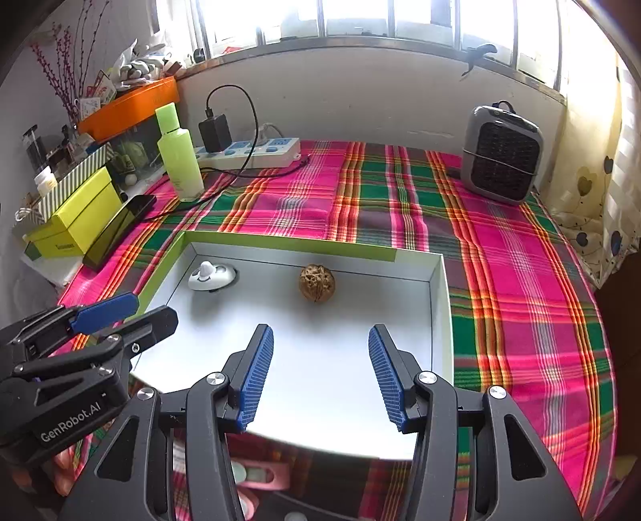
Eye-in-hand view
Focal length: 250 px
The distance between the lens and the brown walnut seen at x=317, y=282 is 184 mm.
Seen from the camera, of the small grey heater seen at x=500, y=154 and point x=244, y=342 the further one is the small grey heater seen at x=500, y=154.
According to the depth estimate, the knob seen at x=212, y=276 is 198 mm from the camera.
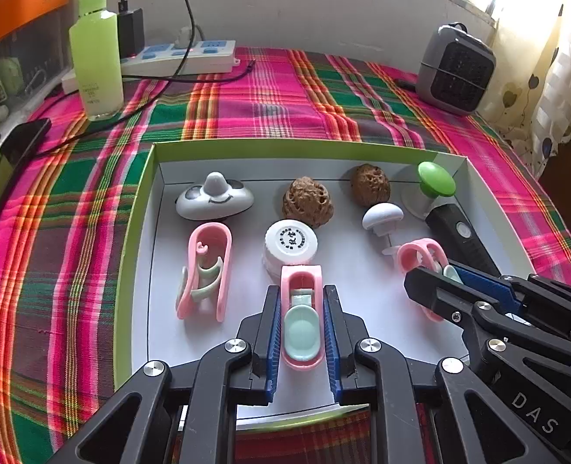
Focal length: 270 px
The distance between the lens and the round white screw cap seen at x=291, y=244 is 132 mm.
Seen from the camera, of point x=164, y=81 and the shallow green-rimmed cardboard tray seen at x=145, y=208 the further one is point x=164, y=81.
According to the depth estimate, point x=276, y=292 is 114 mm from the camera.
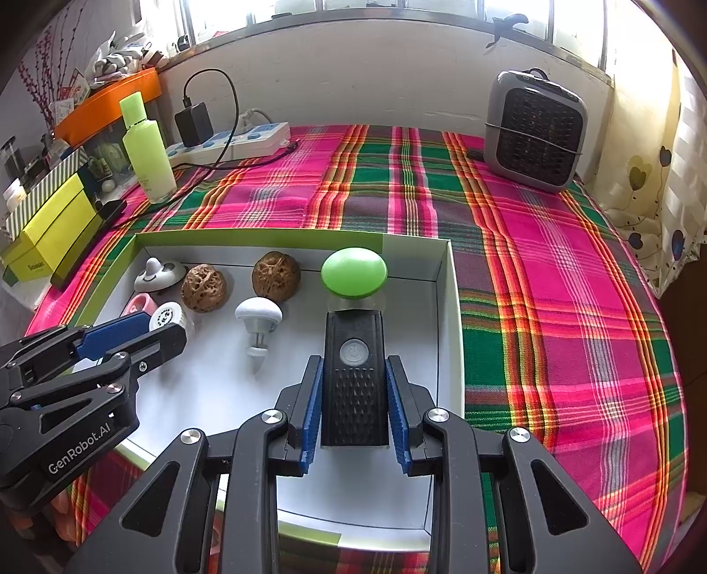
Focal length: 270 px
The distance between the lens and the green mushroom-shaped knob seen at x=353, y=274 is 132 mm.
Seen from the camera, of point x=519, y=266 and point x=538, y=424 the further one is point x=519, y=266.
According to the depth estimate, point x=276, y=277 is 148 mm from the camera.
